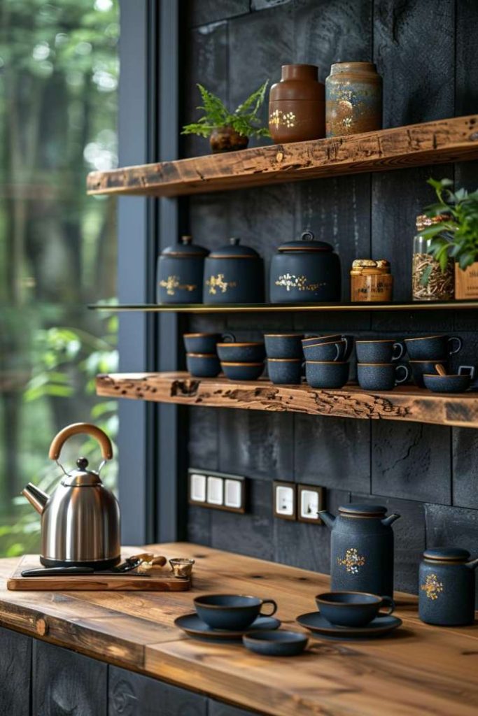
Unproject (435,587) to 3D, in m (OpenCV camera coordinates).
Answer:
(0.39, 0.46, 2.14)

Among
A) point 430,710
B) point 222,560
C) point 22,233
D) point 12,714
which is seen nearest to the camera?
point 430,710

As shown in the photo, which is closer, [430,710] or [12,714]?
[430,710]

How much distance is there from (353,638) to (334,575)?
297 mm

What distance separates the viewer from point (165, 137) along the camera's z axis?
9.91 feet

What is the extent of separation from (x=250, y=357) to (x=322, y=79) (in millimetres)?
703

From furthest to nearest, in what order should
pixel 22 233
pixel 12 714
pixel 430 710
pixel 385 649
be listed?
1. pixel 22 233
2. pixel 12 714
3. pixel 385 649
4. pixel 430 710

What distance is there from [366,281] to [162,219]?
910 millimetres

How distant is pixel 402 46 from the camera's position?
2422 millimetres

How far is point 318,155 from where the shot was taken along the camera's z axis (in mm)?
2324

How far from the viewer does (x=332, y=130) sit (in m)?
2.33

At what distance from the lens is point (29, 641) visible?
7.63ft

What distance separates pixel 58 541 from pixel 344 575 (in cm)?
70

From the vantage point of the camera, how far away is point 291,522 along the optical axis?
8.97ft

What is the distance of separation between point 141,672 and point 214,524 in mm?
951

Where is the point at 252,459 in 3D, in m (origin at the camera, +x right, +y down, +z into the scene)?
(0.04, 0.27, 2.85)

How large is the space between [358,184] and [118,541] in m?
1.04

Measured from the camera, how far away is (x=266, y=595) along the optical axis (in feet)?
7.82

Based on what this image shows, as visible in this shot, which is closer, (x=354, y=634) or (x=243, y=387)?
(x=354, y=634)

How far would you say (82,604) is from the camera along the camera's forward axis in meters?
2.32

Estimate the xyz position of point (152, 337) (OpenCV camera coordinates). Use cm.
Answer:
(-25, -6, 305)

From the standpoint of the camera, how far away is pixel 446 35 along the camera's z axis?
2326 millimetres
